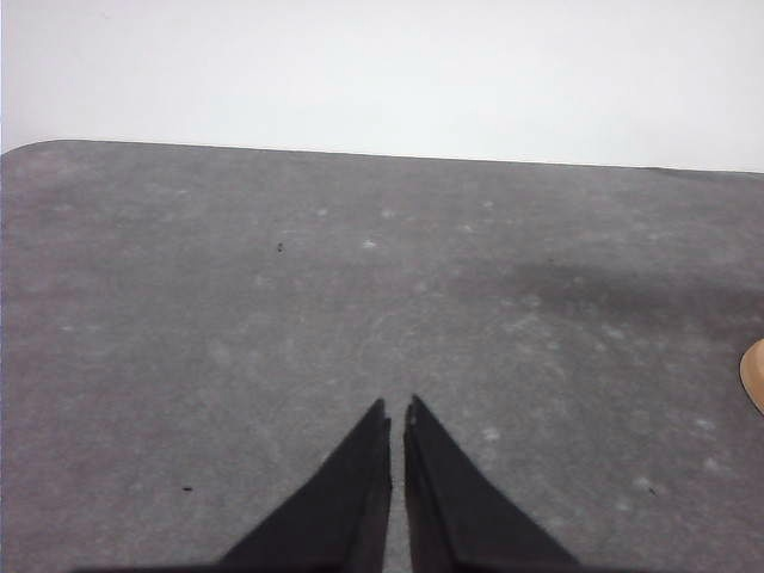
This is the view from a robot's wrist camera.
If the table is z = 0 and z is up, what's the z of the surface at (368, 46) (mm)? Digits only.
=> 131
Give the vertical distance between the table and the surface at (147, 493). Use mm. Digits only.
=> 0
